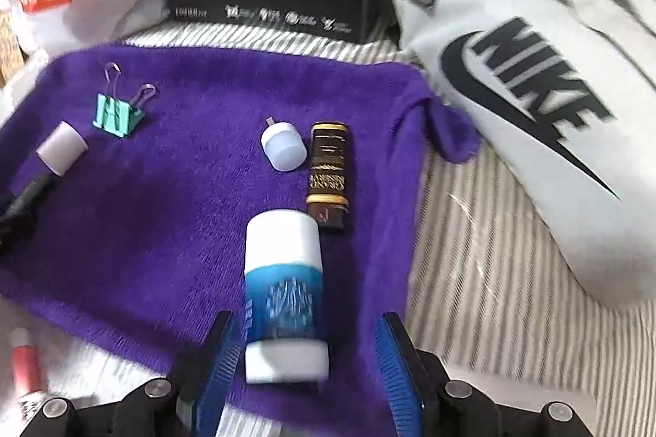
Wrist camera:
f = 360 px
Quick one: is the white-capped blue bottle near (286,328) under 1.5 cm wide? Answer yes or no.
no
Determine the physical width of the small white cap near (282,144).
In reality, the small white cap near (282,144) is 2 cm wide.
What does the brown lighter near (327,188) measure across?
The brown lighter near (327,188) is approximately 2 cm in width.
